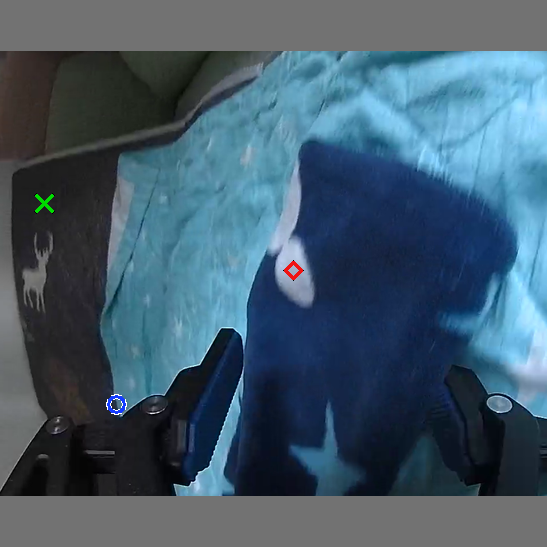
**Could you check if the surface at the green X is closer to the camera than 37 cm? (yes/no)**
No.

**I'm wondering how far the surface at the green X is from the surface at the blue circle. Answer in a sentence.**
In the real scene, the surface at the blue circle and the surface at the green X are separated by 58.4 cm, point to point.

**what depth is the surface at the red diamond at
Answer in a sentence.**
The distance from the camera to the surface at the red diamond comes out to 12.9 cm.

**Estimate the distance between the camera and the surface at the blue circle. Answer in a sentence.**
The surface at the blue circle is at a depth of 83.6 cm.

